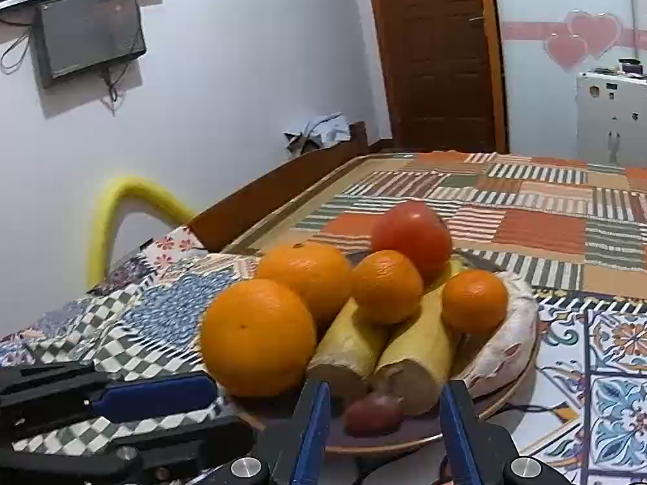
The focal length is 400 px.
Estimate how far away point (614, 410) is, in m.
0.184
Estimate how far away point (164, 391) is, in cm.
15.3
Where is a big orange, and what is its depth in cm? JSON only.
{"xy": [258, 335], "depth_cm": 18.5}
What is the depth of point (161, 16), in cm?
109.4
